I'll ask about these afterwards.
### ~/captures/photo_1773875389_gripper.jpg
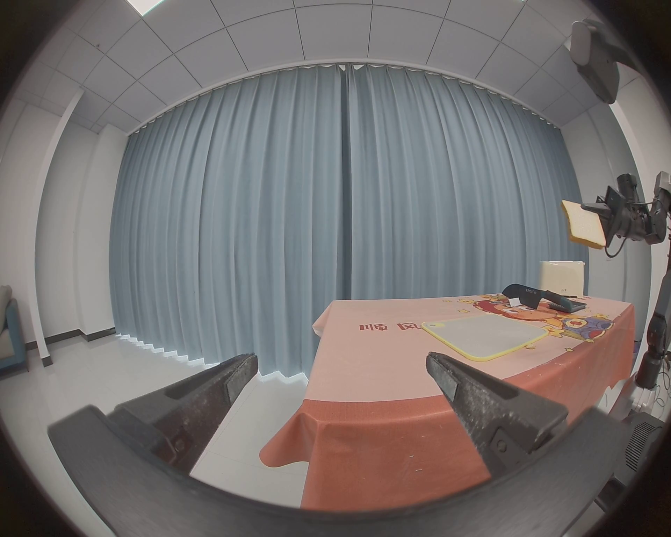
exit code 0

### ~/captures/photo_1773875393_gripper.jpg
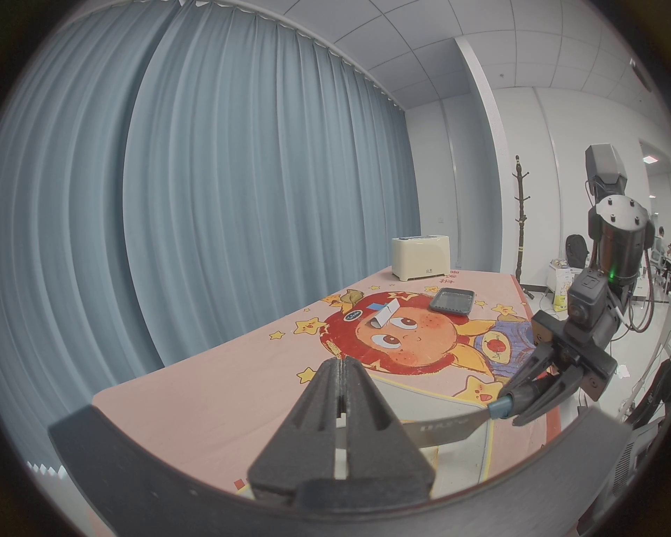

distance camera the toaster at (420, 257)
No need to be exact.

The depth is 64cm.

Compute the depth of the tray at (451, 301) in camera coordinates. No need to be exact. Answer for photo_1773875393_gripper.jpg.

The camera is 44cm from the tray at (451, 301).

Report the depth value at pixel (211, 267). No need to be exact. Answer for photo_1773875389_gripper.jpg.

About 125cm.

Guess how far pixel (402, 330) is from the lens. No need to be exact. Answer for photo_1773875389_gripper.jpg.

Maybe 38cm.

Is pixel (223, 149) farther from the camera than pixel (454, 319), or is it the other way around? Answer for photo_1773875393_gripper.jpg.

Pixel (223, 149), it's more distant.

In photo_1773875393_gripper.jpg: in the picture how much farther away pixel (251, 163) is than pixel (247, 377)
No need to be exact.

About 55cm.

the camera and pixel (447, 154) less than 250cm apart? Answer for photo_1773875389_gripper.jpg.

Yes.

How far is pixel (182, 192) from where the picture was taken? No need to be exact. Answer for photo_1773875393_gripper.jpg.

Close to 60cm.

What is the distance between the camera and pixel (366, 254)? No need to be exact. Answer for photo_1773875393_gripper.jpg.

165cm, roughly.

